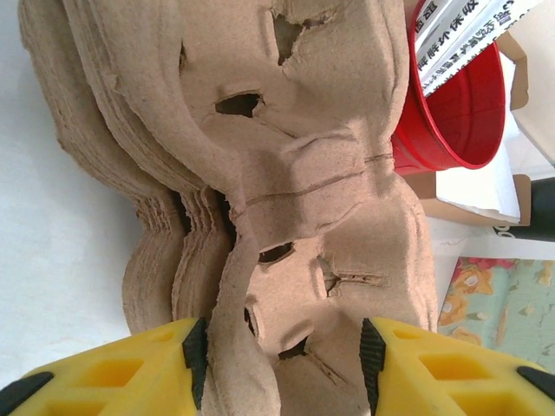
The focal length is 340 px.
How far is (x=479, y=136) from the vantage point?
20.1 cm

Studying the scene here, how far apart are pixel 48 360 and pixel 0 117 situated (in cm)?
10.9

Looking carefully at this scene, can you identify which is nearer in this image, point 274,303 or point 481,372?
point 481,372

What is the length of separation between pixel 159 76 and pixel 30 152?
11.3 cm

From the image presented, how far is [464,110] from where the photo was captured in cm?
21.2

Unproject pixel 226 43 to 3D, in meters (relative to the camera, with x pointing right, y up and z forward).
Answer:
(-0.018, 0.058, 0.121)

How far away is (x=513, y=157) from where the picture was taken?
0.51 metres

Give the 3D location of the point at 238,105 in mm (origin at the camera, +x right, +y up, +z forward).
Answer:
(-16, 40, 134)

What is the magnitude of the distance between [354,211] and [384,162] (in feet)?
0.08

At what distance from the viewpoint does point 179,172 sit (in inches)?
3.75

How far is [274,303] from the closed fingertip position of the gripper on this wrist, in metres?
0.06

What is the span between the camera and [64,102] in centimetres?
10.6

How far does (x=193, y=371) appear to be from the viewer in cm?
8.1

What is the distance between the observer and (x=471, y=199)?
30.2cm

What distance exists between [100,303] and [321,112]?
137 mm

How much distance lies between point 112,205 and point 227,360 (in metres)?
0.11

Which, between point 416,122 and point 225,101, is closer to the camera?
point 225,101

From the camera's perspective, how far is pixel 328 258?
0.16 meters

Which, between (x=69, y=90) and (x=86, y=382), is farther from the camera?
(x=69, y=90)

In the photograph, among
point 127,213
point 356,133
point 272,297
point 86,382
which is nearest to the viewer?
point 86,382

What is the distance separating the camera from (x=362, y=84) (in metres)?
0.13

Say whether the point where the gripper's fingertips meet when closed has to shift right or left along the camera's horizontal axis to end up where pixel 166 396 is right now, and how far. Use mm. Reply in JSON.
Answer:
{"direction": "left", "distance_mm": 23}

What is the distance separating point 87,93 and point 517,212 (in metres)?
0.43

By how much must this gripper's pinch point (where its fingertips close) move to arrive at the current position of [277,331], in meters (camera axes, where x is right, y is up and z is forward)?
(-0.002, -0.020, 0.056)

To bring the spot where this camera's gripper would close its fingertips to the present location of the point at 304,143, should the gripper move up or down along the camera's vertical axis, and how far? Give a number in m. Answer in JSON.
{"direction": "up", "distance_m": 0.054}

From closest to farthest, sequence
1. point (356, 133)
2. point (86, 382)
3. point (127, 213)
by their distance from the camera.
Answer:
point (86, 382)
point (356, 133)
point (127, 213)

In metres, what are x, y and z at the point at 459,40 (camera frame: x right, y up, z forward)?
(0.086, 0.079, 0.160)
